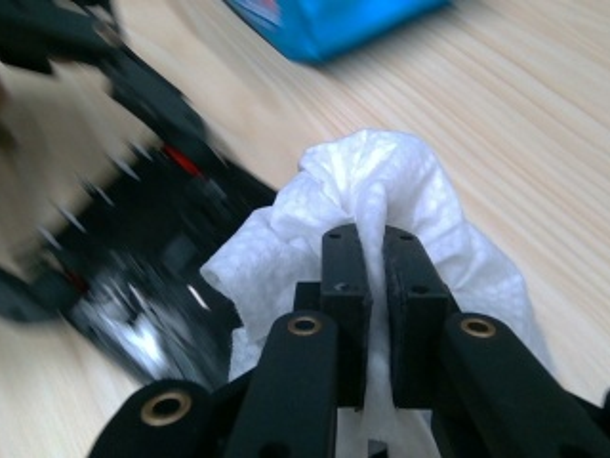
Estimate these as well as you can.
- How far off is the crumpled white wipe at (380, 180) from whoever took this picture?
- 0.091 meters.
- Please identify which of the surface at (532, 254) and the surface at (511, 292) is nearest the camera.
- The surface at (511, 292).
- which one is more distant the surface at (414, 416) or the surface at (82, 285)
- The surface at (82, 285).
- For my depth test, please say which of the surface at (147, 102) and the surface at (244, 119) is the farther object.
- The surface at (244, 119).
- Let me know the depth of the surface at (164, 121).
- 0.141 meters.
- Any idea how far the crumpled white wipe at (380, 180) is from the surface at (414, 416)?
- 0.049 meters.
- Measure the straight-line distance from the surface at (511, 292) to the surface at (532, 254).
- 0.066 meters.
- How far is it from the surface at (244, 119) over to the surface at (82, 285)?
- 0.109 meters.
